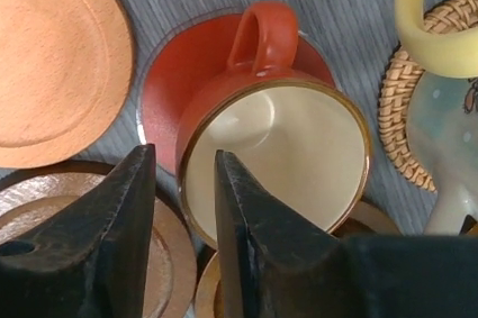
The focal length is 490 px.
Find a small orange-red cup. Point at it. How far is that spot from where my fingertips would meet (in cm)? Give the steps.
Where the fingertips would meet: pixel (180, 156), depth ≈ 14.9 cm
Small orange-red cup: pixel (269, 111), depth ≈ 18.7 cm
Ahead = object depth - fingertip depth = 18.7 - 14.9 = 3.8 cm
Right of the fingertips ≈ 3.3 cm
Down from the fingertips ≈ -1.3 cm
Distance = √(ahead² + right² + down²) = √(3.8² + 3.3² + (-1.3)²) = 5.2 cm
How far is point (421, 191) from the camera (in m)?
0.242
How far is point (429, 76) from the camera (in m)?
0.206
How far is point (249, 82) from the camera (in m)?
0.149
